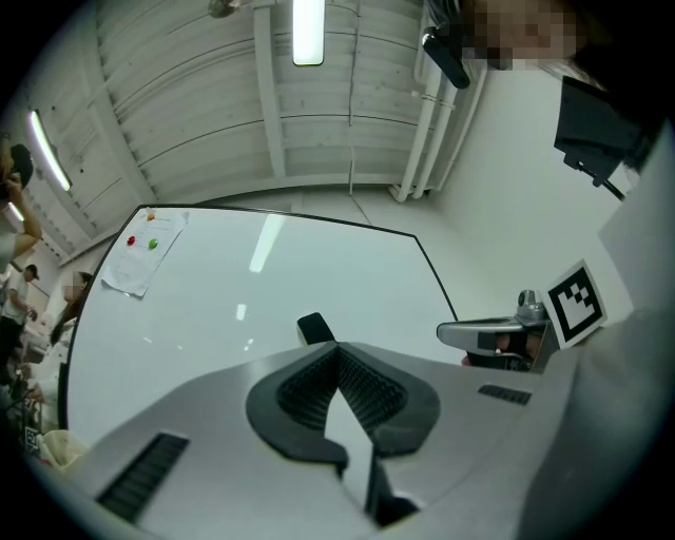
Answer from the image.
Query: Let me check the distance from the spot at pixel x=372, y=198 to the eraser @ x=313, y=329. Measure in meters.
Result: 1.575
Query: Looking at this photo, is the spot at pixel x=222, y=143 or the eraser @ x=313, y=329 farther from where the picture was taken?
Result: spot at pixel x=222, y=143
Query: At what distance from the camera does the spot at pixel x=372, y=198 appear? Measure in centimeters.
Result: 156.4
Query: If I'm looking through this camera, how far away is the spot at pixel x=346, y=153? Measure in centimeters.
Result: 141.0
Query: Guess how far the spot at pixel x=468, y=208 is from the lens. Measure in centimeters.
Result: 119.3
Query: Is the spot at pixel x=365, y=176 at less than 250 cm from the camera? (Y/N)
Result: Y.
